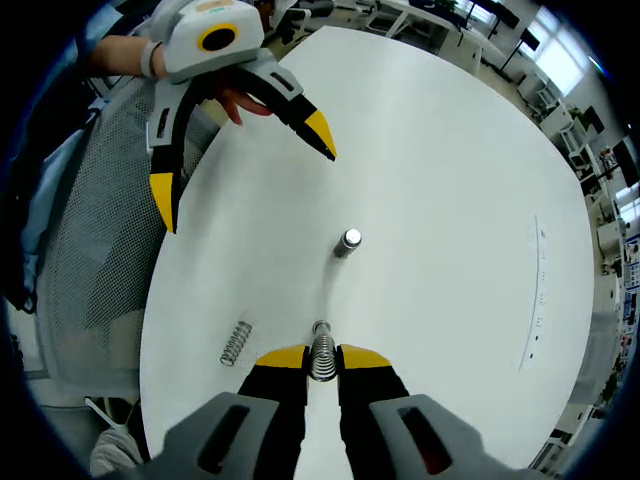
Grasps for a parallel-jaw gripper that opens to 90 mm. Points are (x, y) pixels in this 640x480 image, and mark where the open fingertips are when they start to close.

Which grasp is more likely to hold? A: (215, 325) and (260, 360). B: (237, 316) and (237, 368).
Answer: A

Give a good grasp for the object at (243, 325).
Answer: [[212, 325], [260, 364]]

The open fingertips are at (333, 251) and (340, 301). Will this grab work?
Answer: No

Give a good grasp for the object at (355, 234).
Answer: [[330, 234], [362, 257]]

